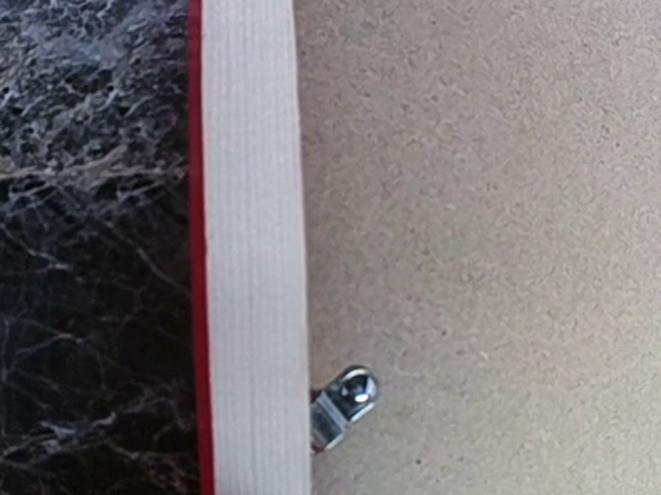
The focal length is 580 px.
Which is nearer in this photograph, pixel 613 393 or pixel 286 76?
pixel 286 76

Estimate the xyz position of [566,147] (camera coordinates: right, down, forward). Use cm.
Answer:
(5.3, -2.2, 11.9)

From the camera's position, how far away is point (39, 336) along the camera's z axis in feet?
0.297

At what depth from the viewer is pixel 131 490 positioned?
9.4cm

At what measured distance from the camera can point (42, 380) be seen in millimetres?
90

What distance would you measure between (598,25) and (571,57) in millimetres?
15

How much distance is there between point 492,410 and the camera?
0.110m

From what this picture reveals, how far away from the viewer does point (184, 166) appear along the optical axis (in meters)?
0.101

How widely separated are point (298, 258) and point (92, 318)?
0.038 m

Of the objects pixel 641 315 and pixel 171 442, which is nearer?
pixel 171 442

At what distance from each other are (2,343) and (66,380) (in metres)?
0.013

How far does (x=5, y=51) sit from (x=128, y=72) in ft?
0.079

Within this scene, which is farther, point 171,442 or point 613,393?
point 613,393

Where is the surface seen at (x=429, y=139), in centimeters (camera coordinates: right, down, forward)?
(1.9, -2.1, 10.9)

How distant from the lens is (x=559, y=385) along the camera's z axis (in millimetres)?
115

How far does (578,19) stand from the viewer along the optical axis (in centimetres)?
12.3

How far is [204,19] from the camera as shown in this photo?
0.286ft

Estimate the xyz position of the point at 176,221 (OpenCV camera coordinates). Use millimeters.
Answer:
(-27, -5, 100)

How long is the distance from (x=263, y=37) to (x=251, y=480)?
7.1 cm

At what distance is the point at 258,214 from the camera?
0.087 meters
